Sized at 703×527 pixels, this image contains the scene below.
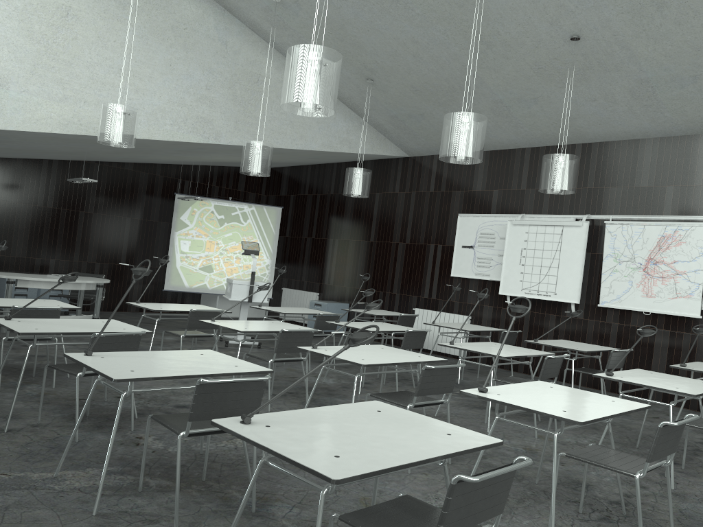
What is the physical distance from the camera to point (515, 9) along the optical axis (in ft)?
20.5

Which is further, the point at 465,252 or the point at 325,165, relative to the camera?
the point at 325,165

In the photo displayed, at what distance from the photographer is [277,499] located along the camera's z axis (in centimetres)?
327

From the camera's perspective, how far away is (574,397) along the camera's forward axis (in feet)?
11.4

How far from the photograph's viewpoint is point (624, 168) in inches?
309

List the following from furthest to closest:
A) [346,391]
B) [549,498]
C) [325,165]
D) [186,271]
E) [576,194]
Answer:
[325,165] > [186,271] > [576,194] > [346,391] > [549,498]

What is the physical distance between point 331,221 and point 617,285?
5651 mm

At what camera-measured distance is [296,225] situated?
1250 cm

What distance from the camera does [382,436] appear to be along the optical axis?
2.28 m

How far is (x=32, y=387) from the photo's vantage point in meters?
5.09

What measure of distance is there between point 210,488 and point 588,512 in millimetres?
2167

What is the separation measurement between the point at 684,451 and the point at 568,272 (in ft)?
12.0

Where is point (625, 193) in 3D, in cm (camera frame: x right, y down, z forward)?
(351, -89, 780)

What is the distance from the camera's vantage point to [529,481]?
397 centimetres

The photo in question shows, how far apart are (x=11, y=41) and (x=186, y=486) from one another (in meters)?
5.19

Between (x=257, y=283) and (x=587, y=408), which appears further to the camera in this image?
(x=257, y=283)

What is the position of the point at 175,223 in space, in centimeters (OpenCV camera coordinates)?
(-323, -74, 1117)

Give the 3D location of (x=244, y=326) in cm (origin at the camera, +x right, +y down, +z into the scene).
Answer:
(-93, 55, 531)

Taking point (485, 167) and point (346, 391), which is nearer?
point (346, 391)

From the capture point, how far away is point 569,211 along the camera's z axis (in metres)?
8.32

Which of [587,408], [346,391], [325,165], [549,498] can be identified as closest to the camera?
[587,408]

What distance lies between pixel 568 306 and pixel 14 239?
866 cm

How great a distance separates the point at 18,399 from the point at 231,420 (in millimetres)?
3237
